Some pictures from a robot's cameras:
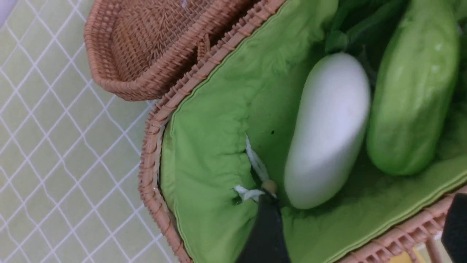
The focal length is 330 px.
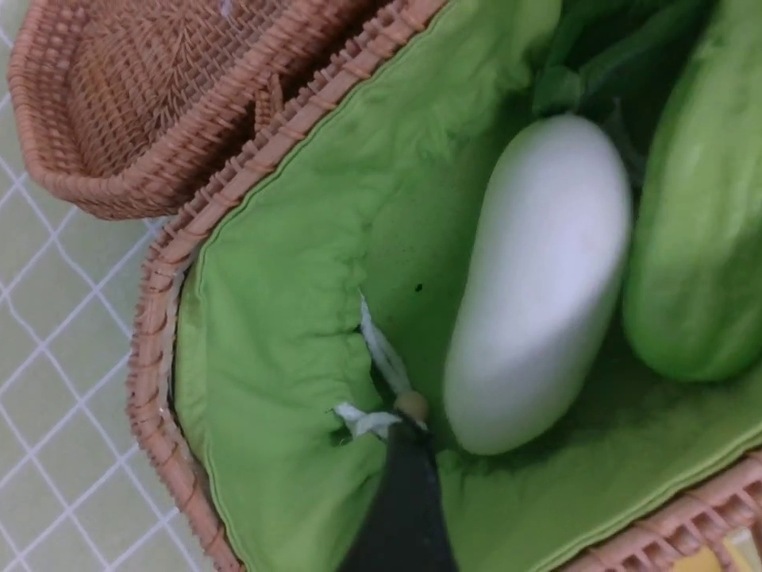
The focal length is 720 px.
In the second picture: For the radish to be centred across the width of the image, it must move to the left.
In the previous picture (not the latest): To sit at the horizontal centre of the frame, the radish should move left.
